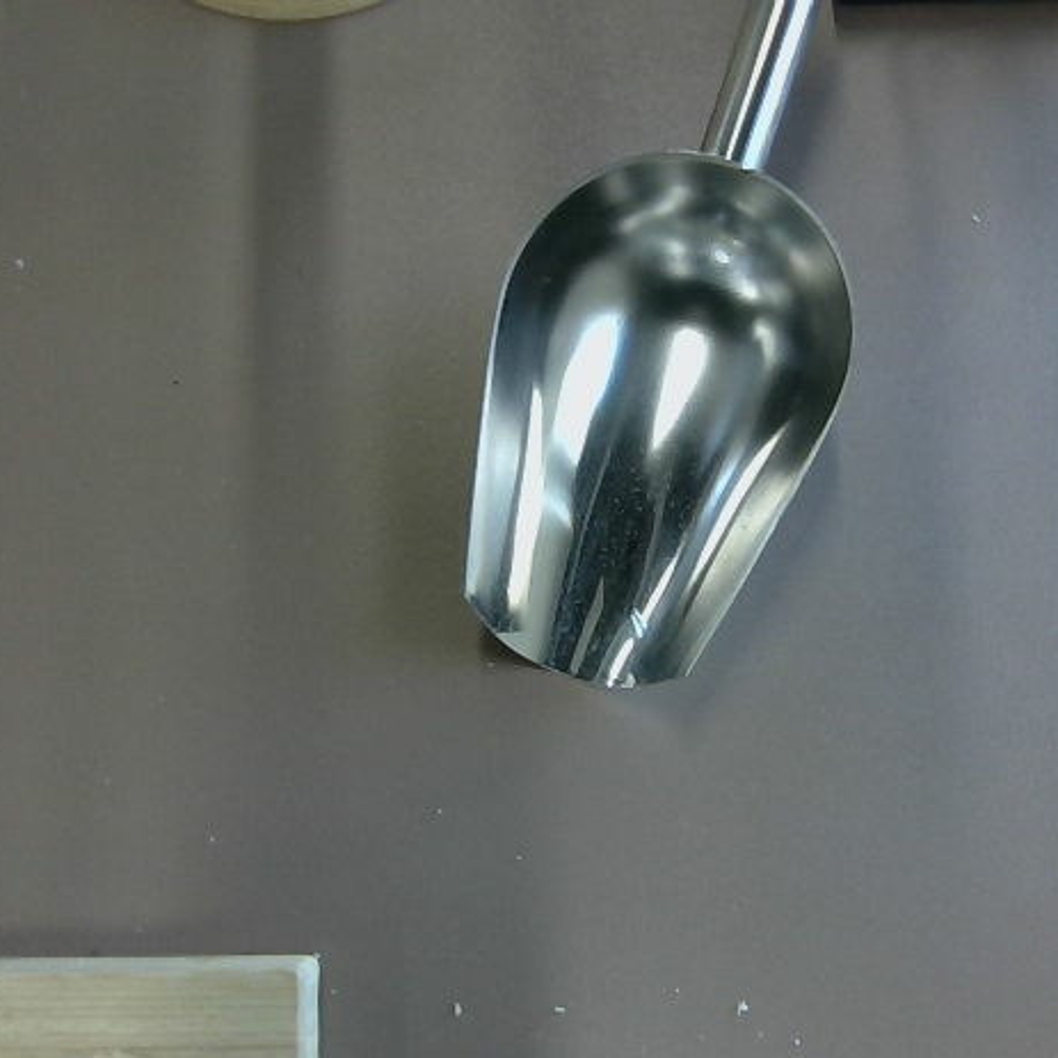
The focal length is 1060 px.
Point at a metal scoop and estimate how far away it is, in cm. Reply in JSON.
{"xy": [668, 364], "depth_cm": 30.6}
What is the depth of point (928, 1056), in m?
0.30
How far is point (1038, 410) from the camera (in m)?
0.33
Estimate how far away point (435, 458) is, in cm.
32.9
